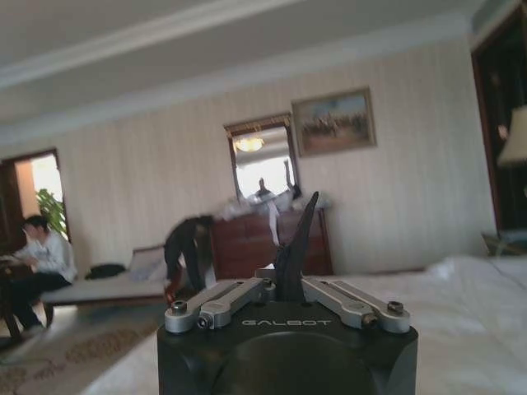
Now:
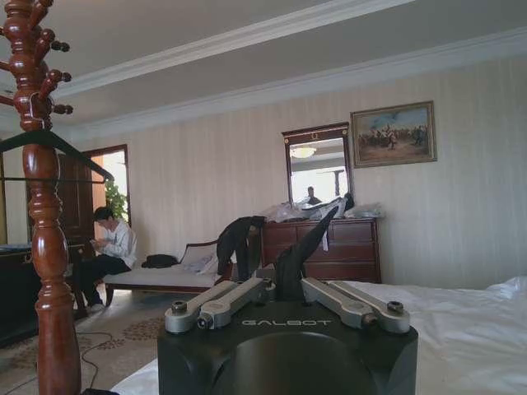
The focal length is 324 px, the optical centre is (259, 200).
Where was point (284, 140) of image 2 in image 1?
[226, 133]
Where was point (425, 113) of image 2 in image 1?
[362, 100]
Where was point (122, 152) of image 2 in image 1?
[52, 156]
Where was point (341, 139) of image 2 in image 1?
[283, 129]
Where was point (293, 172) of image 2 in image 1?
[238, 166]
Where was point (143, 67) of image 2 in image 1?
[63, 61]
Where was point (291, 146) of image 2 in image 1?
[235, 140]
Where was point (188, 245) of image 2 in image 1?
[134, 251]
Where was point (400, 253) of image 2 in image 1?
[349, 239]
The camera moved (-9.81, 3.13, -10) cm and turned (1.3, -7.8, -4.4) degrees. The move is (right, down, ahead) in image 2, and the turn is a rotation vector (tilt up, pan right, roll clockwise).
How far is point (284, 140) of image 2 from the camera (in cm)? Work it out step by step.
Same point in image 1: (226, 133)
Lens distortion: small
Corrected for the turn = (226, 133) rotated by (-1.3, 7.8, 4.4) degrees = (275, 140)
Disparity in x = 275 - 284 = -9 px, too small to triangulate
Depth ≈ 374.7 cm
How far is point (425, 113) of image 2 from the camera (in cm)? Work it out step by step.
Same point in image 1: (362, 100)
Lens distortion: small
Corrected for the turn = (362, 100) rotated by (-1.3, 7.8, 4.4) degrees = (420, 113)
Disparity in x = 420 - 425 = -5 px, too small to triangulate
Depth ≈ 327.2 cm
